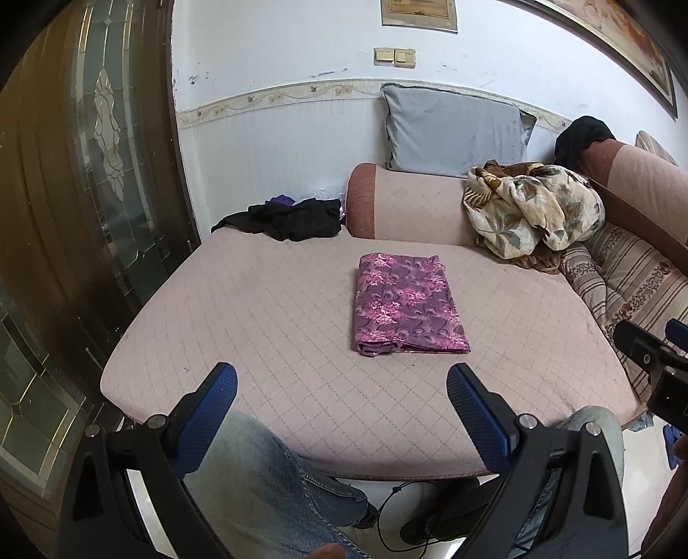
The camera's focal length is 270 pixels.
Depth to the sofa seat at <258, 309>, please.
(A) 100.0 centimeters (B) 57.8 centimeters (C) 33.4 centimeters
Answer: B
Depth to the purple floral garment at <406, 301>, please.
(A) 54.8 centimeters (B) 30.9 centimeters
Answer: A
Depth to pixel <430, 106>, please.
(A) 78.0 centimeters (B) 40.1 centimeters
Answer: A
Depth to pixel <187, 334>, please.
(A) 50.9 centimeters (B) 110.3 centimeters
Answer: A
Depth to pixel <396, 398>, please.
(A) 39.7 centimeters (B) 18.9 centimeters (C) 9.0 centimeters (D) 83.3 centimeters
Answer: A
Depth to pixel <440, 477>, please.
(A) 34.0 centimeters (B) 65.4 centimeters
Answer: A
